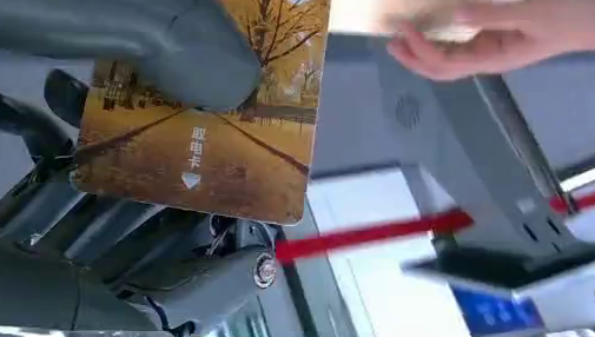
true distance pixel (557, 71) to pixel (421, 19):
309.4 centimetres.
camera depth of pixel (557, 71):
319.3 centimetres.
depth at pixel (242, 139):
11.8 centimetres.
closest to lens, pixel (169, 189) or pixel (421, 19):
Pixel (169, 189).
